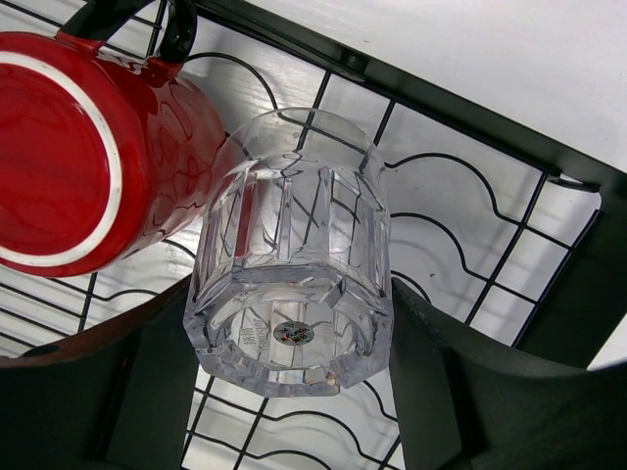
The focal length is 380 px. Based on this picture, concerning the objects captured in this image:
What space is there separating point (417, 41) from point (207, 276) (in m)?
0.178

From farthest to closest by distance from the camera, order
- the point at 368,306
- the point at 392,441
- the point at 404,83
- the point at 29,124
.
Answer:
1. the point at 404,83
2. the point at 29,124
3. the point at 368,306
4. the point at 392,441

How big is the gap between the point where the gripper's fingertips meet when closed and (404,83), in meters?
0.097

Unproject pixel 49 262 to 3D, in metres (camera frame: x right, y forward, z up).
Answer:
(-0.091, 0.132, -0.009)

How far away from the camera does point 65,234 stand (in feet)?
0.426

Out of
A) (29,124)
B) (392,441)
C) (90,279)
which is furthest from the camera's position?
(90,279)

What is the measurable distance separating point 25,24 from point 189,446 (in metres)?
0.233

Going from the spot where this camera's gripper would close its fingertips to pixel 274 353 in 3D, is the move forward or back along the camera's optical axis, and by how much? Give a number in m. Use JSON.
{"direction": "back", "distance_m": 0.040}

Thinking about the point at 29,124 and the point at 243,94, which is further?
the point at 243,94

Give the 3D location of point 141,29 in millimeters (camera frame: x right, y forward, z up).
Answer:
(-88, 195, 107)

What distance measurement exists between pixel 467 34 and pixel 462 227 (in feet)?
0.339

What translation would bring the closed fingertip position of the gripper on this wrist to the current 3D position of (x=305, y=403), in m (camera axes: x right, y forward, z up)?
(0.001, 0.097, -0.090)

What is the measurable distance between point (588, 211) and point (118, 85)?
228 millimetres

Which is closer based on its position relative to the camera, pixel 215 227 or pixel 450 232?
pixel 215 227

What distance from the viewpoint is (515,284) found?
0.709ft

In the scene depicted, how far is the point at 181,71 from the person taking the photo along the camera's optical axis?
0.652 feet

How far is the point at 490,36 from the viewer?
203mm

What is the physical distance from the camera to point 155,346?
8.0 centimetres

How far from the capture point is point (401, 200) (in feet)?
0.687

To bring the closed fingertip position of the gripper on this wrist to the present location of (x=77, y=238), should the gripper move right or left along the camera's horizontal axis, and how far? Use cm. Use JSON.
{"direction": "left", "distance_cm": 7.4}

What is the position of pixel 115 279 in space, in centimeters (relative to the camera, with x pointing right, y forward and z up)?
(-12.1, 23.3, -2.6)

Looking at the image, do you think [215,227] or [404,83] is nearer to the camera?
[215,227]

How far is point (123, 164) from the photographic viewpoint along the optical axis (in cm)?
12.3

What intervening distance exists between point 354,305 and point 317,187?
0.036 m

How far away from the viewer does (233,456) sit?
0.261m

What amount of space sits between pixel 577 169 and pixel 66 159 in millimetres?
212

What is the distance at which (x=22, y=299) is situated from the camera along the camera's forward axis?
24.2 centimetres
